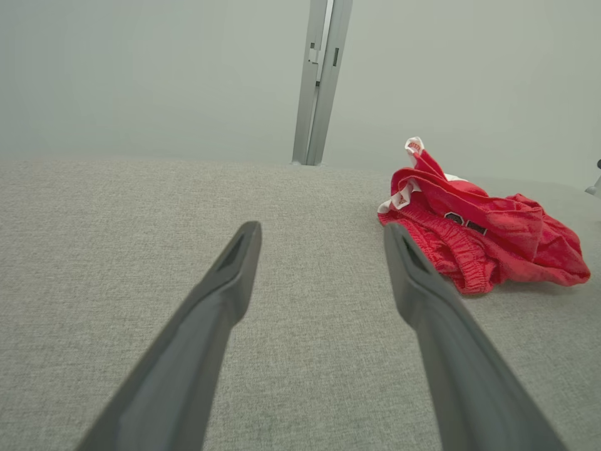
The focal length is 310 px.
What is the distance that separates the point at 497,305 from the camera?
0.246 meters

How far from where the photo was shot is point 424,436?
0.168 m

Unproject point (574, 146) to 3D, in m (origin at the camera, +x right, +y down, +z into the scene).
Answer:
(0.818, -0.234, 0.840)

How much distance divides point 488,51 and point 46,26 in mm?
901

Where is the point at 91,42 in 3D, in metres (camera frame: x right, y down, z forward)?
(-0.389, -0.340, 0.551)

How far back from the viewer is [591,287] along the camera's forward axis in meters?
0.285

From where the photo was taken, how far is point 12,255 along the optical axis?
23.0cm

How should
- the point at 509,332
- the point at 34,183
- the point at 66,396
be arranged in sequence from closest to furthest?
the point at 66,396 → the point at 509,332 → the point at 34,183

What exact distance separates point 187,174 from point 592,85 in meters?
1.030

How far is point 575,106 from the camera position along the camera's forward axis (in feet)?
2.496

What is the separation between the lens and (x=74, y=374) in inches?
6.70

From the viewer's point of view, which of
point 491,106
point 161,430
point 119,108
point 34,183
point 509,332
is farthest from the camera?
point 491,106

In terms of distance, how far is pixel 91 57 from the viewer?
0.566 m

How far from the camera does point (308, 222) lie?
1.006 feet

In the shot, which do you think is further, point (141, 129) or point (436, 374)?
point (141, 129)

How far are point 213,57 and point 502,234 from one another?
0.597m

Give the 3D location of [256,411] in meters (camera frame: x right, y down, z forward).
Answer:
(-0.023, 0.101, 0.168)

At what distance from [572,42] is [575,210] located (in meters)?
0.523

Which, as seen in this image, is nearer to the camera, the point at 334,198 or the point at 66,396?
the point at 66,396

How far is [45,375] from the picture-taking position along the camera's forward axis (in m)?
0.168

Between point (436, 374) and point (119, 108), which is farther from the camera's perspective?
point (119, 108)

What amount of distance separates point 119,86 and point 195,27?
0.637 ft

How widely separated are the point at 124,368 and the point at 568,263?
0.349 metres
